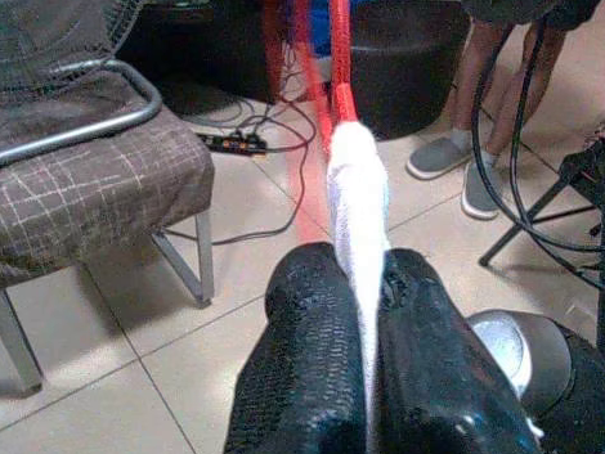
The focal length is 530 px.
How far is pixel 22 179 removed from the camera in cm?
75.0

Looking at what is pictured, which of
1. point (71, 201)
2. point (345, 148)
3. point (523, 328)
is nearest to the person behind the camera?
point (345, 148)

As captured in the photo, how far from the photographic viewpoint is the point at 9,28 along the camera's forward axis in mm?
773

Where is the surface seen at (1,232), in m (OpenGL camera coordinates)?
(-0.418, -0.008, -0.730)

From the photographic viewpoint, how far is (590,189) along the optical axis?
3.823ft

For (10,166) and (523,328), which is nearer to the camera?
(523,328)

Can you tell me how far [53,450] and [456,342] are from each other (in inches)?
40.34

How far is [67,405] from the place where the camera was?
3.153 feet

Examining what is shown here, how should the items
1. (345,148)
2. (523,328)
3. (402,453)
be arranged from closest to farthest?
1. (402,453)
2. (345,148)
3. (523,328)

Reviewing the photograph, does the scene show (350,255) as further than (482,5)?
No

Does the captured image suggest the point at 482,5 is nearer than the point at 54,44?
Yes

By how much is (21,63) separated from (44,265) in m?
0.333

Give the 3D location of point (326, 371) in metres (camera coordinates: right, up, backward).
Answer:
(0.003, -0.017, -0.061)

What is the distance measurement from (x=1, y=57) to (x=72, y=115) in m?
0.132

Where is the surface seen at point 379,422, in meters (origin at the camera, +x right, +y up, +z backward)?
(0.010, -0.025, -0.067)

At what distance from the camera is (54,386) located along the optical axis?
986mm

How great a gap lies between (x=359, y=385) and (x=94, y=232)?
2.720 ft

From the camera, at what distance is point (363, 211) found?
0.078 metres

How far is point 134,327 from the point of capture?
3.588ft

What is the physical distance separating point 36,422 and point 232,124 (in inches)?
39.12

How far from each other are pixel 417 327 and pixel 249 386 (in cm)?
2.3

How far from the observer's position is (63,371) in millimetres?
1008

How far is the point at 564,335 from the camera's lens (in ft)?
1.126
